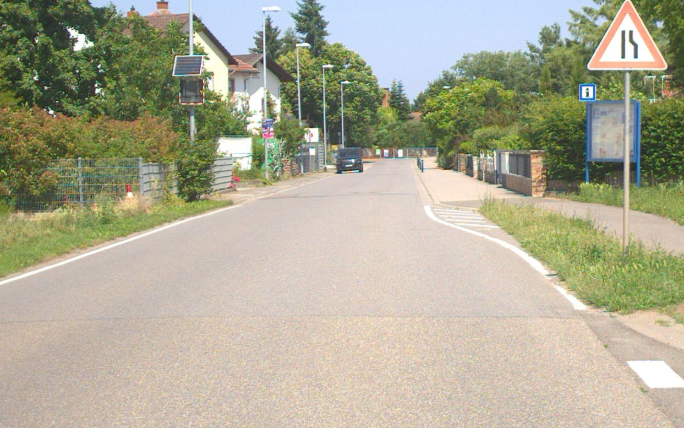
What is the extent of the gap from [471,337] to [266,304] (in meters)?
3.29

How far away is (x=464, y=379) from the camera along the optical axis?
1220cm

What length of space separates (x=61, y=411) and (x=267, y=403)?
1203 mm

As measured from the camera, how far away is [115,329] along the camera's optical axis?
15.6 meters

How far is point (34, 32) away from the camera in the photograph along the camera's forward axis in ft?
179

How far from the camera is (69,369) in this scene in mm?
13006

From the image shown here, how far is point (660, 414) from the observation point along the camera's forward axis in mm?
10561

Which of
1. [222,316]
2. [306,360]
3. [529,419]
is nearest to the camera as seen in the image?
[529,419]

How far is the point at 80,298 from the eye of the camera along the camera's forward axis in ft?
62.7

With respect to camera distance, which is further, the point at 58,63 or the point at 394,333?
the point at 58,63

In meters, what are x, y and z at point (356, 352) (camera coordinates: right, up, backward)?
(0.11, -0.99, -13.57)

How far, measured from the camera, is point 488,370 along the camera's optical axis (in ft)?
41.4

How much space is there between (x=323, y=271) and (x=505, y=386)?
1016 cm

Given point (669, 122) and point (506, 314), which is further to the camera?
point (669, 122)

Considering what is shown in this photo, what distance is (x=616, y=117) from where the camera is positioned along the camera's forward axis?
4683 cm

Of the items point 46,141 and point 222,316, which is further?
point 46,141

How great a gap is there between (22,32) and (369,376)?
143ft

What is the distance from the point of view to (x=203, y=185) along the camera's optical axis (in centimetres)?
5172

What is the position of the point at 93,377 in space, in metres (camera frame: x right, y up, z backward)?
(-1.62, -1.06, -12.41)

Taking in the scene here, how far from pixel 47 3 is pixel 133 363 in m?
43.0

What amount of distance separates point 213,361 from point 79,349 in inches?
60.1

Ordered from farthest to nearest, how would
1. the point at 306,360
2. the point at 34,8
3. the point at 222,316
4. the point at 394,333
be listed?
the point at 34,8, the point at 222,316, the point at 394,333, the point at 306,360

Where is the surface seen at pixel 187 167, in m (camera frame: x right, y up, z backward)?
(-4.00, 1.22, -49.22)
